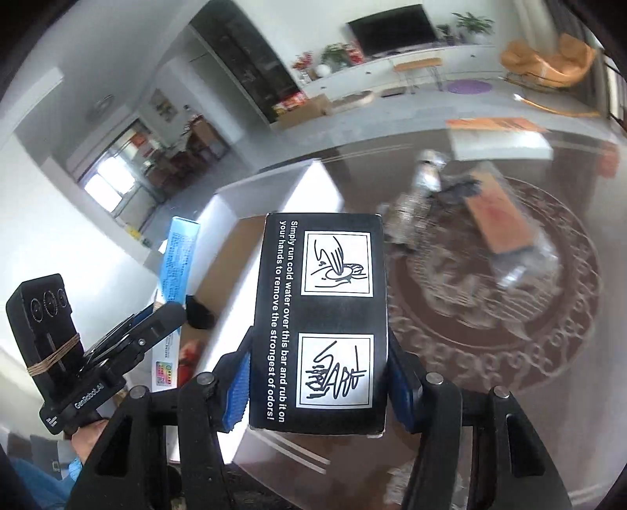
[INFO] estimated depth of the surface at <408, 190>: 36.3 cm
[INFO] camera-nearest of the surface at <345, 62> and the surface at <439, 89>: The surface at <439, 89>
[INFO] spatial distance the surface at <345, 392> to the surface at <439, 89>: 262.4 cm
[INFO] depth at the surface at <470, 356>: 19.5 cm
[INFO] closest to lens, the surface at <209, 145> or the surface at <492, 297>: The surface at <492, 297>
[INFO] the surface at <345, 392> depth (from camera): 8.4 cm
